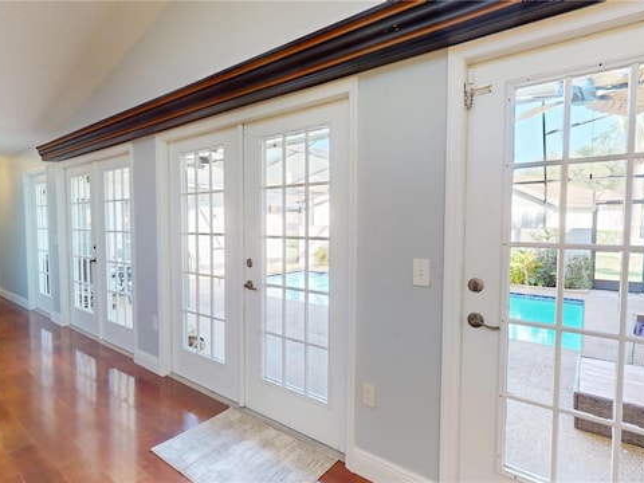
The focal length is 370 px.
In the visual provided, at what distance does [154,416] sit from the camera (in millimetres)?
2367

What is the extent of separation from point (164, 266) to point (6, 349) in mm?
2083

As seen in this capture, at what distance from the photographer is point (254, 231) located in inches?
93.9

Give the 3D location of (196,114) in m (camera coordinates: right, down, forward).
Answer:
(-0.88, -0.88, 2.52)

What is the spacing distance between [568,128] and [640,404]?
1034 mm

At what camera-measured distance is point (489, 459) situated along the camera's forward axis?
160 cm

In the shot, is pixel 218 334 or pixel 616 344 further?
pixel 218 334

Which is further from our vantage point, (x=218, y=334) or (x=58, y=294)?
(x=58, y=294)

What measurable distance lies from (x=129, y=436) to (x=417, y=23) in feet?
8.60

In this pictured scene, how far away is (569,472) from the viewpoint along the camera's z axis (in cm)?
148

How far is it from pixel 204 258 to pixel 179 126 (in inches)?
39.9

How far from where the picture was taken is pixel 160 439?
2117 mm

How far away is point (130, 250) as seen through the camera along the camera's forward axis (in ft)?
11.1

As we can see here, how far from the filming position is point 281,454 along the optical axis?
2.02 metres

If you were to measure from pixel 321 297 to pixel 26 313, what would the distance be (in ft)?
16.5

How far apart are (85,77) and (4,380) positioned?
271 cm

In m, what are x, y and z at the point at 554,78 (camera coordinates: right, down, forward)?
(0.88, -0.62, 1.44)

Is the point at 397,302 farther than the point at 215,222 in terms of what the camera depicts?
No

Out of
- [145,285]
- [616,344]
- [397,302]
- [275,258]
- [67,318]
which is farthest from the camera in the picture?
[67,318]

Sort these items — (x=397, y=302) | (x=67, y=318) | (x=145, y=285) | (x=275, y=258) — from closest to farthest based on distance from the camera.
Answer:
(x=397, y=302) < (x=275, y=258) < (x=145, y=285) < (x=67, y=318)

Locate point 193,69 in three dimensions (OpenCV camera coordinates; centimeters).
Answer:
(-92, -123, 260)

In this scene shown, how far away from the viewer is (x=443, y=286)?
1623 millimetres

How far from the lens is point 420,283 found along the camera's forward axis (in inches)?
66.5
